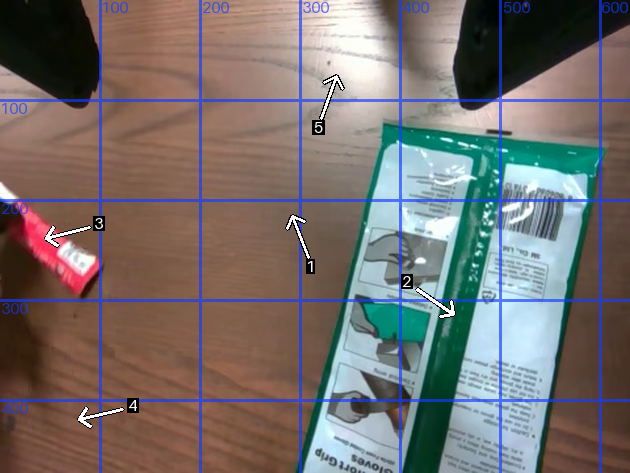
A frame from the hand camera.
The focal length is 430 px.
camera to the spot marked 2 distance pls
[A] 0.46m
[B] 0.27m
[B]
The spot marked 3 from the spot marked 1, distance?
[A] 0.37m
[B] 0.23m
[B]
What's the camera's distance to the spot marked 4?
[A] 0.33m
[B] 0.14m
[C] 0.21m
[A]
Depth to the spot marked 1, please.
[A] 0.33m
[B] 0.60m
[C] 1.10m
[A]
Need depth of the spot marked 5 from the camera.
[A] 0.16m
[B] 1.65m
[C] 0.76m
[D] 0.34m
[D]
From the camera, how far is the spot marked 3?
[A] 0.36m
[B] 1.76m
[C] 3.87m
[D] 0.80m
[A]
